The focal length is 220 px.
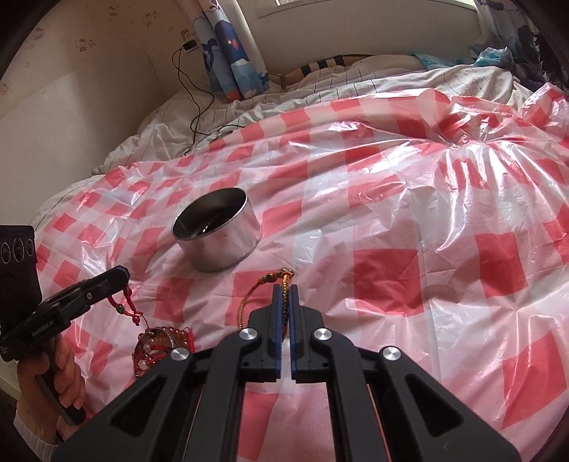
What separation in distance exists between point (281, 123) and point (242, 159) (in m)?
0.13

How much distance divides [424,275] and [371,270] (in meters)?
0.04

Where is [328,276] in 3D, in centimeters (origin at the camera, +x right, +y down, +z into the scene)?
(3.3, 2.9, 16.6)

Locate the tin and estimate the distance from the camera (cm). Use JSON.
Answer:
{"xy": [221, 248], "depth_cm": 21.7}

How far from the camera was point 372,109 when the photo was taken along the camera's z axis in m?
0.34

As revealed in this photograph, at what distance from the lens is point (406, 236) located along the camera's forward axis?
0.16 metres

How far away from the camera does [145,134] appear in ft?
1.93

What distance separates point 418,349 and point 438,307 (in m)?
0.04

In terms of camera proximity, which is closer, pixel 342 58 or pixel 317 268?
pixel 317 268

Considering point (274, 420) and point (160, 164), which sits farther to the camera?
point (160, 164)

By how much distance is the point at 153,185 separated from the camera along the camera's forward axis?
20.15 inches

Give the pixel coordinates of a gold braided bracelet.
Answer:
(265, 280)

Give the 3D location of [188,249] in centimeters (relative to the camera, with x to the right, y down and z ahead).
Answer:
(-10.3, 1.1, 21.6)

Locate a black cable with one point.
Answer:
[200, 104]

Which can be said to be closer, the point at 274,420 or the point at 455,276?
the point at 274,420

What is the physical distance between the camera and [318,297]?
0.16m

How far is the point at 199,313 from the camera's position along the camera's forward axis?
0.19m

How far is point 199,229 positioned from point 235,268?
93 mm

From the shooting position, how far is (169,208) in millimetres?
353

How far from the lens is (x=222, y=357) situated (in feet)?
0.21
